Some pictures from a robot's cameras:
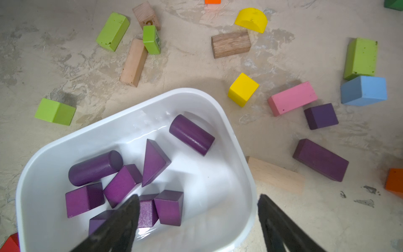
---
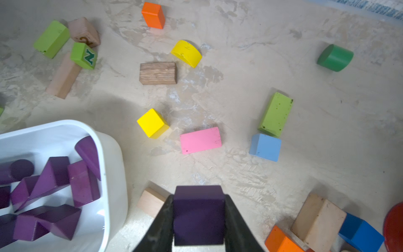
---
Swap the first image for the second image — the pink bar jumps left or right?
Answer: left
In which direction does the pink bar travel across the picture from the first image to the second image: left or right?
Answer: left
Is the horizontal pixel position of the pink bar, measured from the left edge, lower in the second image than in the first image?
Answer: yes
